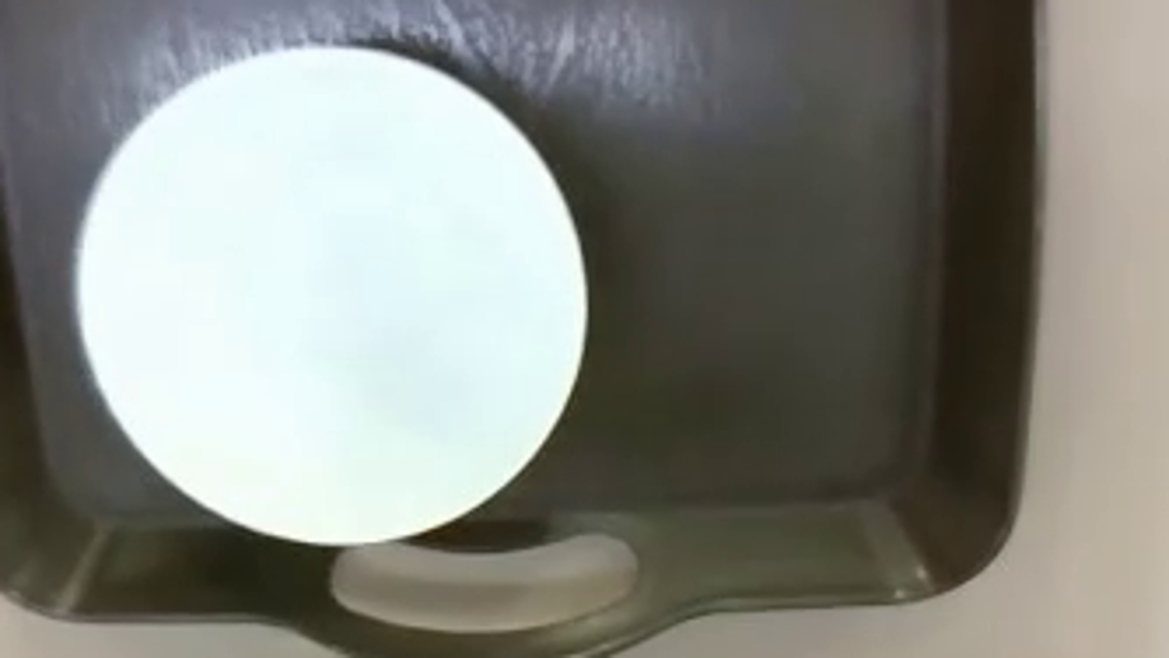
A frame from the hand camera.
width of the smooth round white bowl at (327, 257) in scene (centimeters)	11
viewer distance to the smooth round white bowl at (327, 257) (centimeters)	27
